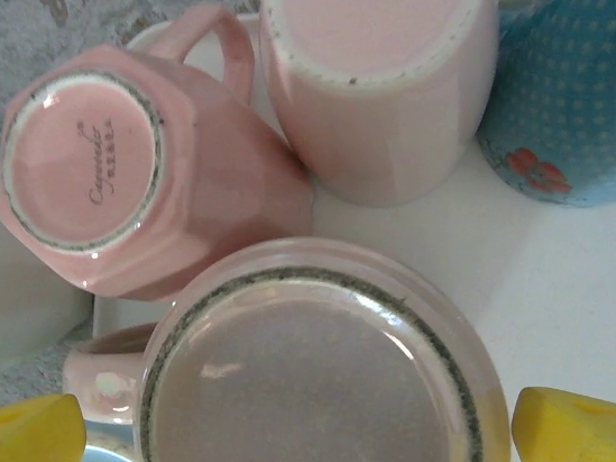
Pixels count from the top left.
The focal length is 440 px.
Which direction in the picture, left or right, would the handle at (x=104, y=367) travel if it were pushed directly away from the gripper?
Left
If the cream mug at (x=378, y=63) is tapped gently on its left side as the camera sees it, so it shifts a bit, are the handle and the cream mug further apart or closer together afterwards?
Further apart
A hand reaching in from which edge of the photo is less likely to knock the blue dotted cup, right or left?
Left
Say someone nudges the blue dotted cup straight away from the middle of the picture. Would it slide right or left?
Right
